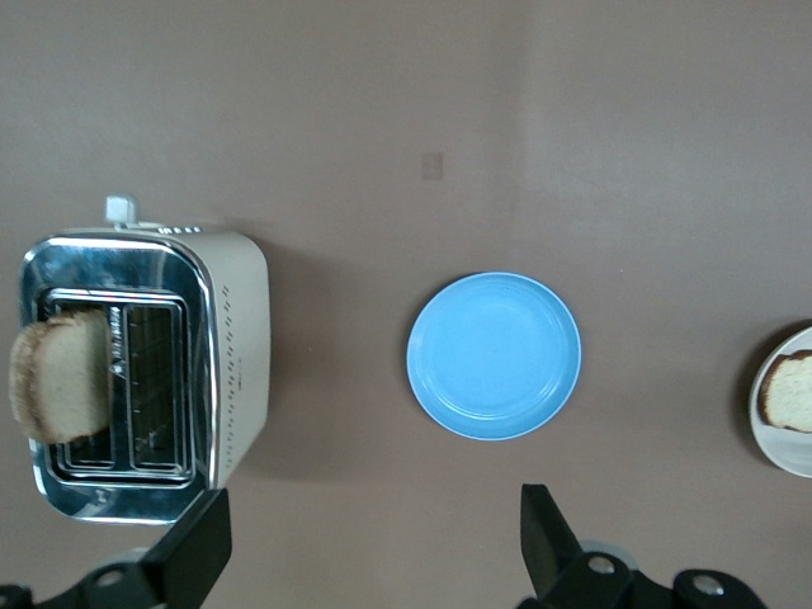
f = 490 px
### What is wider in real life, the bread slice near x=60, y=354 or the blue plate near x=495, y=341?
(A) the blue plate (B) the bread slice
A

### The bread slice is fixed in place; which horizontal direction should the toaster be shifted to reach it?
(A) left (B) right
A

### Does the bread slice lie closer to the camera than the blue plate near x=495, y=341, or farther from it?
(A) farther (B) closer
B

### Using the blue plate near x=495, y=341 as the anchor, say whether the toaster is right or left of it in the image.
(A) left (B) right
A

